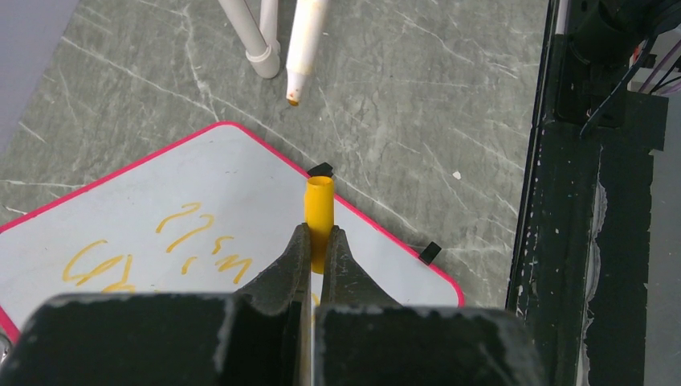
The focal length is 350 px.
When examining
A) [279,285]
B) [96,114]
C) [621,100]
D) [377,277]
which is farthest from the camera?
[96,114]

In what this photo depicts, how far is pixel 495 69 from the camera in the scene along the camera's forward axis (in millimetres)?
428

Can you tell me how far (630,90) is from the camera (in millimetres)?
393

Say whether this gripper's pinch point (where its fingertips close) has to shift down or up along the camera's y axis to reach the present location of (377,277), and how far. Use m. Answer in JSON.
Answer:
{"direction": "down", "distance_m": 0.060}

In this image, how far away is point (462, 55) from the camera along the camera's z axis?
0.440 metres

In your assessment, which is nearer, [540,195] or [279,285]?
[279,285]

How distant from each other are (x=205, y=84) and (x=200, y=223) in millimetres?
243

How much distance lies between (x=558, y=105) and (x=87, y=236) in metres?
0.502

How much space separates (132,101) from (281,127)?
9.08 inches

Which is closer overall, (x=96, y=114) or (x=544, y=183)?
(x=544, y=183)

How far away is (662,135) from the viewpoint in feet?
1.235

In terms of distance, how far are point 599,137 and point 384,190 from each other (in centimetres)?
24.8

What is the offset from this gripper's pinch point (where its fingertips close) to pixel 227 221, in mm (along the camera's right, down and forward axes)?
(-103, 8, 190)

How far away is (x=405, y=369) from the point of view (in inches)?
1.19

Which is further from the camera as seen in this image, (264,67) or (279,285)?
(264,67)

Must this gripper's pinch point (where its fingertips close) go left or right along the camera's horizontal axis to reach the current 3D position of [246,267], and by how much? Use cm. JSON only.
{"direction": "left", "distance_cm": 7.7}

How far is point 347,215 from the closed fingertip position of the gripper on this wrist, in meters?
0.224

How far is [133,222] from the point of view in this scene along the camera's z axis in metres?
0.318

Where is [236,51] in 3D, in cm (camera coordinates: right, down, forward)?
(-14.7, -20.5, 49.1)

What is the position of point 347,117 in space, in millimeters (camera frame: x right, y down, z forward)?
(10, -99, 440)

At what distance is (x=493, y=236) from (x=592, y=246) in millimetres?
98

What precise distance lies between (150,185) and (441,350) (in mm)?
377

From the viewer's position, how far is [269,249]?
1.075 ft

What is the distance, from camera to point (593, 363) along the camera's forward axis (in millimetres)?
330

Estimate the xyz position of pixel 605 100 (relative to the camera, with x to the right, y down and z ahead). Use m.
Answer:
(0.290, -0.104, 0.375)

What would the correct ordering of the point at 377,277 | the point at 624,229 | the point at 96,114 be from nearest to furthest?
the point at 377,277
the point at 624,229
the point at 96,114

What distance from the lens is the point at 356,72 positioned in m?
0.454
